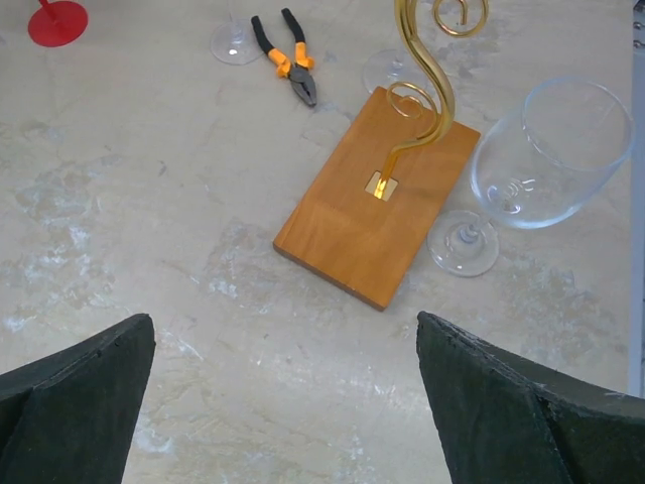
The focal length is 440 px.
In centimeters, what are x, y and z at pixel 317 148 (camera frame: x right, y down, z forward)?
(-0.6, -9.9, 47.1)

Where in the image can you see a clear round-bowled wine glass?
(551,151)

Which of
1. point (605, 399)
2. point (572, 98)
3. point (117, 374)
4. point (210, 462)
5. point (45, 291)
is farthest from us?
point (45, 291)

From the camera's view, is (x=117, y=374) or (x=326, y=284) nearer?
(x=117, y=374)

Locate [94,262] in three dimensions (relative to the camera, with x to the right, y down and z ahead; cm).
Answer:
(-22.7, 2.1, 41.7)

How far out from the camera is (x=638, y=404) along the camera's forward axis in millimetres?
75

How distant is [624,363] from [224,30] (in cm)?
54.4

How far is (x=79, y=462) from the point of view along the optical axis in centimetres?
9.0

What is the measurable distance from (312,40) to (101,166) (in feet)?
0.93

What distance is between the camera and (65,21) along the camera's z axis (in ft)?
1.71

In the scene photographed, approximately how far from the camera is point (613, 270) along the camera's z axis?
1.422ft

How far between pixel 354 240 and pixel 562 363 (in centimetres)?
21.4

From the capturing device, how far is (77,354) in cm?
9.6

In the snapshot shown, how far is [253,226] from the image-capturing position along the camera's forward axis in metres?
0.44

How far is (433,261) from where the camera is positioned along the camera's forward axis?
16.94 inches

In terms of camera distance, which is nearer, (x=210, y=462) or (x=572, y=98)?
(x=572, y=98)

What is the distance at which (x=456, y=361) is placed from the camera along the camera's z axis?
11.5 cm

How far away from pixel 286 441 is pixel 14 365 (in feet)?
0.85
